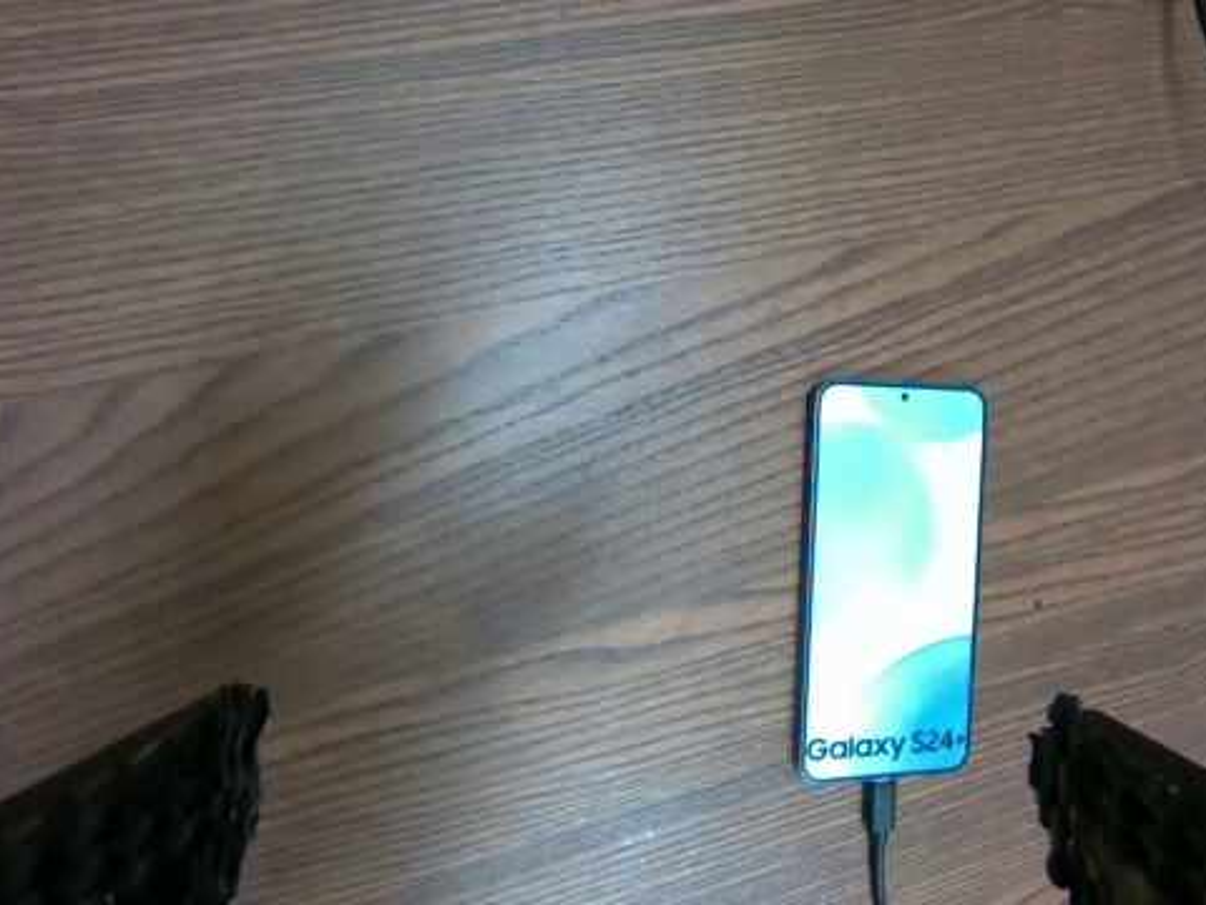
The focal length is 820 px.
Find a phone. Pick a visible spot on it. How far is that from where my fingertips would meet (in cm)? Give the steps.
Where the fingertips would meet: at (654, 743), depth ≈ 9.5 cm
Phone: at (898, 431), depth ≈ 32.1 cm
Forward = object depth - fingertip depth = 32.1 - 9.5 = 22.6 cm
Right of the fingertips ≈ 9.3 cm
Down from the fingertips ≈ -4.3 cm
Total distance = √(forward² + right² + down²) = √(22.6² + 9.3² + (-4.3)²) = 24.8 cm
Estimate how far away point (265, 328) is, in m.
0.270
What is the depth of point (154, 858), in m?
0.080
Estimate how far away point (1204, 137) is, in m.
0.363
